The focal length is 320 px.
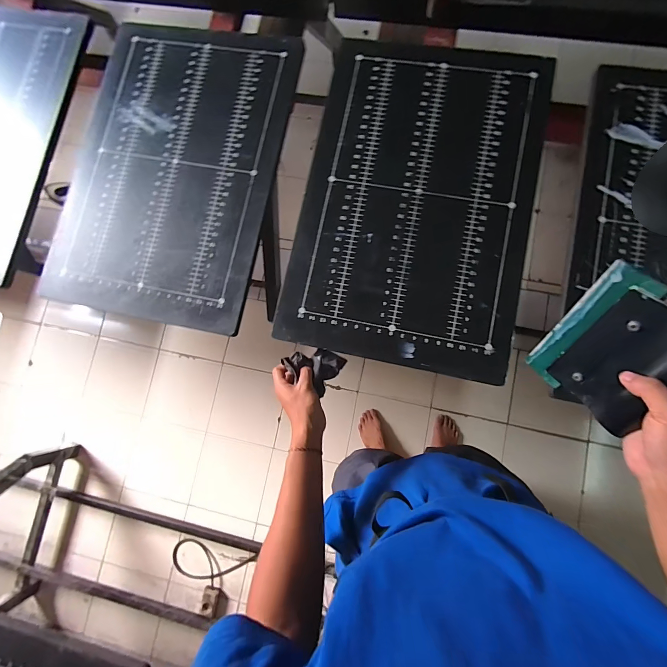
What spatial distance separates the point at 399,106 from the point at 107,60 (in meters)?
0.630

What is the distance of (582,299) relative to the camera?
372mm

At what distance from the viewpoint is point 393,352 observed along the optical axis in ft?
1.802

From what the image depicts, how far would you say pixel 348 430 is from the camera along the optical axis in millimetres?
1416

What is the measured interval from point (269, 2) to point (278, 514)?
975 millimetres

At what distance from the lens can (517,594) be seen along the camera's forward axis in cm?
27.5

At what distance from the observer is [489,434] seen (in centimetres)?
136.6

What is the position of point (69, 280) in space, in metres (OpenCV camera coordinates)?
(-0.505, -0.102, 0.620)

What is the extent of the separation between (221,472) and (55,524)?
2.782 feet

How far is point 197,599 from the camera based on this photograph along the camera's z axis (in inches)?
55.70

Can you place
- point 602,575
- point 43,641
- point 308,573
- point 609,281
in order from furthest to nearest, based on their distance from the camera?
1. point 43,641
2. point 308,573
3. point 609,281
4. point 602,575

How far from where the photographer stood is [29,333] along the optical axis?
64.43 inches

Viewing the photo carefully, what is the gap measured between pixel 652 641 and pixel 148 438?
1.723m

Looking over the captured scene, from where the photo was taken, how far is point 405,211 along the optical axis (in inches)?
22.83

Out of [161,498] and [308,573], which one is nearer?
[308,573]

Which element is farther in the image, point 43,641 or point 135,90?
point 135,90

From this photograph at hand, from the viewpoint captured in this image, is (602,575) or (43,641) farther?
(43,641)

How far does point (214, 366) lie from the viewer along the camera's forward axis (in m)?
1.510

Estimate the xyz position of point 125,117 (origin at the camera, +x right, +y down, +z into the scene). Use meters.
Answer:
(-0.420, -0.437, 0.657)

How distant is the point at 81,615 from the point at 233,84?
2214 mm

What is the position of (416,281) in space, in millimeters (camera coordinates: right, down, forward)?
(144, -91, 561)

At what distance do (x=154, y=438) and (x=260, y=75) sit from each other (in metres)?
1.506

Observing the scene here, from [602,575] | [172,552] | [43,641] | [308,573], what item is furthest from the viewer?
[172,552]
